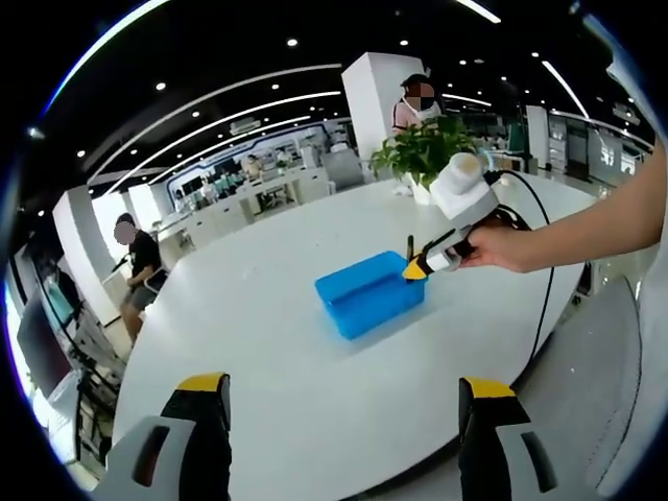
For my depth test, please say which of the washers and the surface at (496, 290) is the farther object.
Not in this picture
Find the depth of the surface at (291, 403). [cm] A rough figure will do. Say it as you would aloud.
Twenty-six centimetres
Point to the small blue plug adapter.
Not in frame
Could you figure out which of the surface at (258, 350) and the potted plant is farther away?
The potted plant
